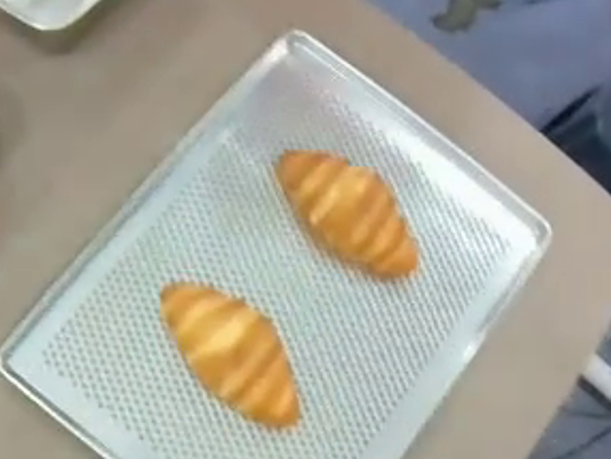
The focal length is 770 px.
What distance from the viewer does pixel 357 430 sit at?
61.9cm

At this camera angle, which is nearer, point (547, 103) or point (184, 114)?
point (184, 114)

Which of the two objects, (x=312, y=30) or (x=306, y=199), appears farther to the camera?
(x=312, y=30)

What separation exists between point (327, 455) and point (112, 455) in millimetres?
174

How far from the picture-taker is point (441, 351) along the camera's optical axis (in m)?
0.65

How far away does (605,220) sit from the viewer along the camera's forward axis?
2.404 ft

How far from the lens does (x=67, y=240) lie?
0.62m

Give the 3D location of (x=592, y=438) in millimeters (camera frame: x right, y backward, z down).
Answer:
(648, -1598, 441)

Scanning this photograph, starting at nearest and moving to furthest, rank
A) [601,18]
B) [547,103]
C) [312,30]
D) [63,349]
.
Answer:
[63,349] < [312,30] < [547,103] < [601,18]

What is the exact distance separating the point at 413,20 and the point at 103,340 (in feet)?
4.76

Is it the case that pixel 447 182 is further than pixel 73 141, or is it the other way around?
pixel 447 182

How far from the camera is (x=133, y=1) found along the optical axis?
0.70 m

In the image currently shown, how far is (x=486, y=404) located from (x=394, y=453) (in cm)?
9.8

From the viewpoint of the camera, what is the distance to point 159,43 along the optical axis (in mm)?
696

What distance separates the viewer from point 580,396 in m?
1.62

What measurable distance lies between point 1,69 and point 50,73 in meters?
0.05

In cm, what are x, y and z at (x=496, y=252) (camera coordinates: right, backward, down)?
(17.5, -69.4, 1.8)

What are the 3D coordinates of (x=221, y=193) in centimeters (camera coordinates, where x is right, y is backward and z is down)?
(-7.1, -66.0, -3.2)

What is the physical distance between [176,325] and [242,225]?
0.11 metres

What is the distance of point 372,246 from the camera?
2.091ft

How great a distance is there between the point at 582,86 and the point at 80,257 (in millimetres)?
1614

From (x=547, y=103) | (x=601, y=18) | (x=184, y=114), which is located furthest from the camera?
(x=601, y=18)

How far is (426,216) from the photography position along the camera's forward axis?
2.266ft
